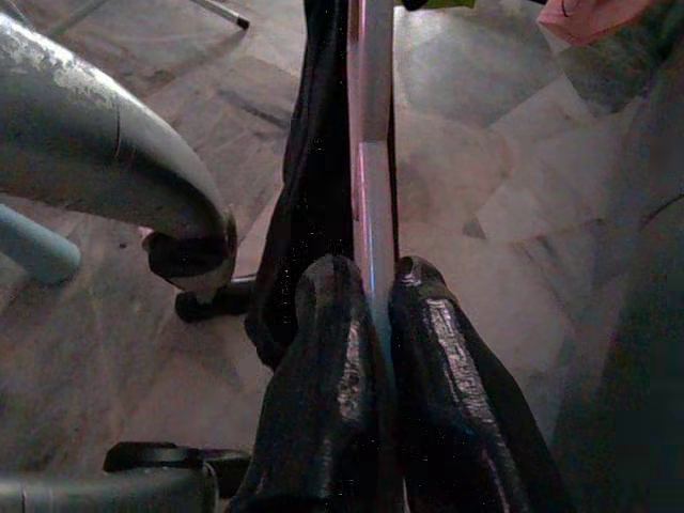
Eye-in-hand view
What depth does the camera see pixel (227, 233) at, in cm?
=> 42.5 cm
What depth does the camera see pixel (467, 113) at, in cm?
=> 97.3 cm
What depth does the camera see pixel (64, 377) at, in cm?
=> 66.6 cm
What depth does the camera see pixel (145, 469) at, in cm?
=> 36.0 cm
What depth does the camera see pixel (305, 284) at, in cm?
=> 8.1 cm
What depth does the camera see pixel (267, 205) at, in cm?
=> 81.4 cm
